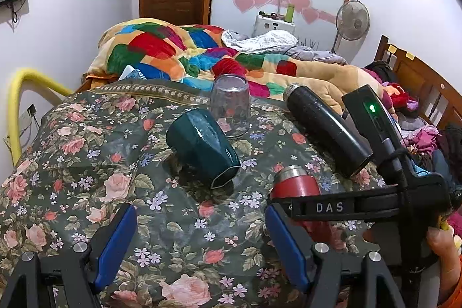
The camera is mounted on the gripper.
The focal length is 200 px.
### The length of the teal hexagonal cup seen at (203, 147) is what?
103 mm end to end.

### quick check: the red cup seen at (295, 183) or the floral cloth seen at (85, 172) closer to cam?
The red cup is nearer the lens.

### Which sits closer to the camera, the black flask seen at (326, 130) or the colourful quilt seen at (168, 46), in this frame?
That would be the black flask.

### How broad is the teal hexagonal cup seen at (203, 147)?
About 66 mm across.

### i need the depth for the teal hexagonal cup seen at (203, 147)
Estimated at 233 mm.

